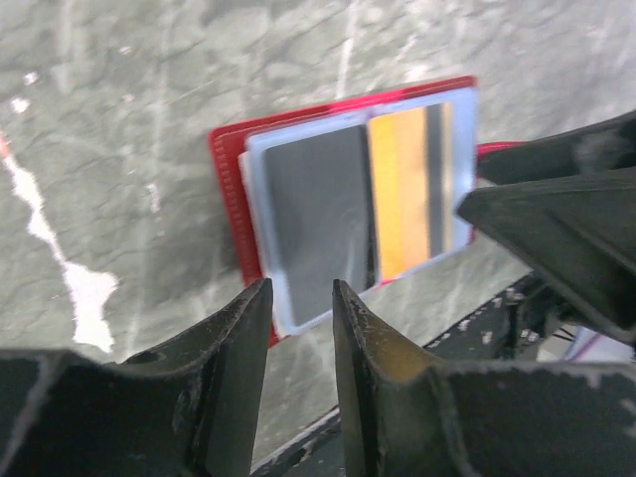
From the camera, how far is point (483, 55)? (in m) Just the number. 0.222
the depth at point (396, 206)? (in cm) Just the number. 20.0
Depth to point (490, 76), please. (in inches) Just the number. 9.1
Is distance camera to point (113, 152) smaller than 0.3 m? Yep.
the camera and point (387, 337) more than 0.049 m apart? Yep.
